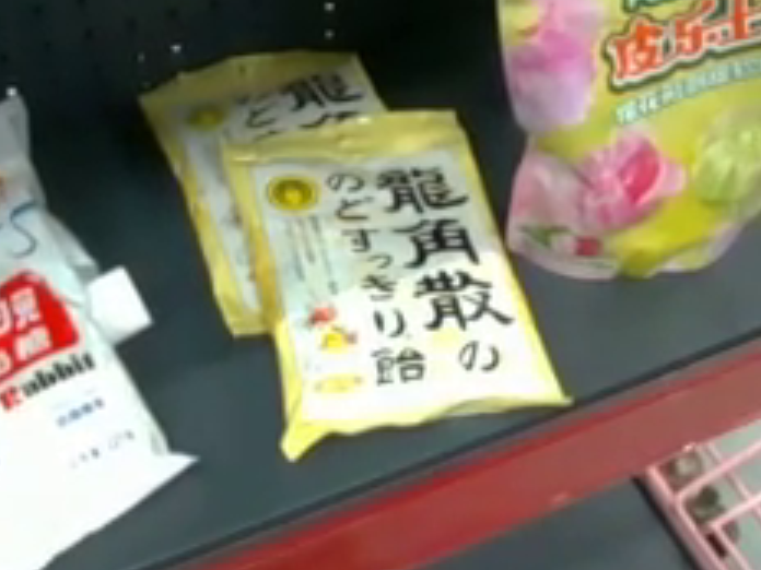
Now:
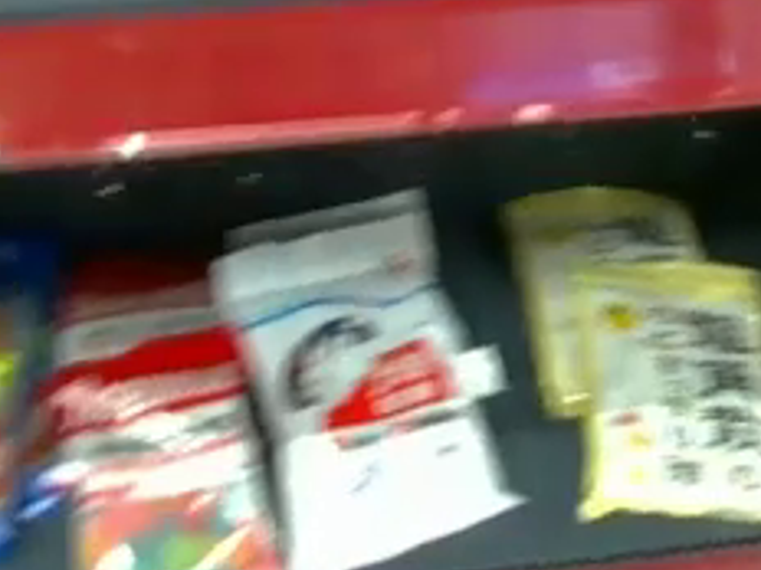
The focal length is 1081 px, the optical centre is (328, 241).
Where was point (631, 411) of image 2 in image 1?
[322, 305]
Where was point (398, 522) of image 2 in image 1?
[26, 530]
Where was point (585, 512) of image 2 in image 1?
[291, 447]
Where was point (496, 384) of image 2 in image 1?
[138, 317]
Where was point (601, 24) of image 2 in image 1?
out of view
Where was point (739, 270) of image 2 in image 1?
[432, 113]
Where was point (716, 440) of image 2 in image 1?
[435, 319]
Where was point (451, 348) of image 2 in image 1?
[67, 278]
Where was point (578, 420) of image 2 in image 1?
[268, 333]
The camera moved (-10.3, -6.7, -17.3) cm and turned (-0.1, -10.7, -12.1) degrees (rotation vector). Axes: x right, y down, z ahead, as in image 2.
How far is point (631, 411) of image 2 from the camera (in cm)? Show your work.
Same point in image 1: (322, 305)
Lens distortion: small
With the camera's turn undone = (322, 305) rotated by (0.1, 10.7, 12.1) degrees = (511, 323)
Parallax in x = 511 - 631 = -120 px
Pixels from centre = 511 - 328 = 183 px
Depth = (focal length * move right - pixels from centre * move ahead) / parallax = (1081 * (-10.3) - 183 * (-17.3)) / (-120) = (-11134.3 - (-3165.9)) / (-120) = -7968.4 / (-120) = 66.4 cm
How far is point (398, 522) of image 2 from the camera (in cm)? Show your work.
Same point in image 1: (26, 530)
Lens distortion: small
With the camera's turn undone = (26, 530) rotated by (0.1, 10.7, 12.1) degrees = (183, 471)
Parallax in x = 183 - 398 = -215 px
Pixels from centre = 183 - 328 = -145 px
Depth = (focal length * move right - pixels from centre * move ahead) / parallax = (1081 * (-10.3) - (-145) * (-17.3)) / (-215) = (-11134.3 - 2508.5) / (-215) = -13642.8 / (-215) = 63.5 cm
